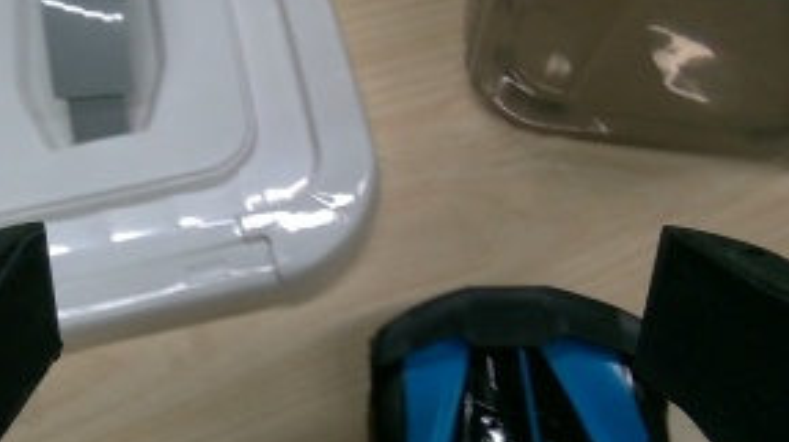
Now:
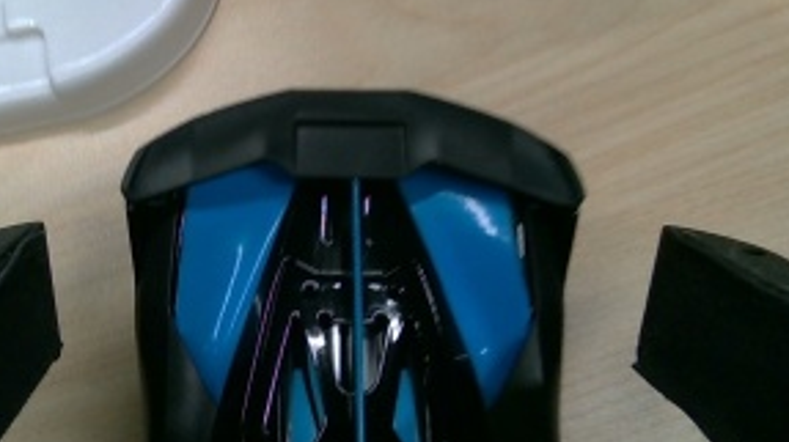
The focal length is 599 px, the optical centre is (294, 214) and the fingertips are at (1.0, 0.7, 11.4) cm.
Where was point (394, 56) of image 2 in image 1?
[508, 243]
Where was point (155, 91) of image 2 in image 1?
[340, 274]
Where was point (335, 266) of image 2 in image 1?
[503, 406]
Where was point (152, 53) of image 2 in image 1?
[346, 248]
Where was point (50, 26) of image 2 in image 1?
[274, 232]
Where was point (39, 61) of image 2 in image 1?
[267, 257]
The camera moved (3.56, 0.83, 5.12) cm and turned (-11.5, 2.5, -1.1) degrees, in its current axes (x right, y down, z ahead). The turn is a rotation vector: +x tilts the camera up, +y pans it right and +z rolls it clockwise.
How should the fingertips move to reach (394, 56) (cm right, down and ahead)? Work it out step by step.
Match in image 1: (508, 243)
Lens distortion: small
With the camera's turn undone = (508, 243) rotated by (11.5, -2.5, 1.1) degrees = (481, 126)
Disparity in x = 481 - 394 = 87 px
Pixels from centre = 481 - 294 = 187 px
Depth = (focal length · move right - pixels from centre · move ahead) / disparity = (599 · 3.56 - 187 · 5.12) / 87 = (2132.44 - 957.44) / 87 = 1175 / 87 = 13.5 cm
Right of the camera = (x - centre x) · depth / focal length = (394 - 294) · 13.5 / 599 = 2.3 cm
Down from the camera = (y - centre y) · depth / focal length = (56 - 214) · 13.5 / 599 = -3.6 cm
From the fingertips = (right, down, depth) - fingertips = (2.3, -3.6, 13.5) - (1.0, 0.7, 11.4) = (1.3, -4.3, 2.1) cm
Between the fingers? no
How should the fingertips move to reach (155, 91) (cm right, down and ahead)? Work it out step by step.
Match in image 1: (340, 274)
Lens distortion: small
With the camera's turn undone = (340, 274) rotated by (11.5, -2.5, 1.1) degrees = (314, 154)
Disparity in x = 314 - 155 = 159 px
Pixels from centre = 314 - 294 = 20 px
Depth = (focal length · move right - pixels from centre · move ahead) / disparity = (599 · 3.56 - 20 · 5.12) / 159 = (2132.44 - 102.4) / 159 = 2030.04 / 159 = 12.8 cm
Right of the camera = (x - centre x) · depth / focal length = (155 - 294) · 12.8 / 599 = -3.0 cm
Down from the camera = (y - centre y) · depth / focal length = (91 - 214) · 12.8 / 599 = -2.6 cm
From the fingertips = (right, down, depth) - fingertips = (-3.0, -2.6, 12.8) - (1.0, 0.7, 11.4) = (-4.0, -3.3, 1.4) cm
Between the fingers? no
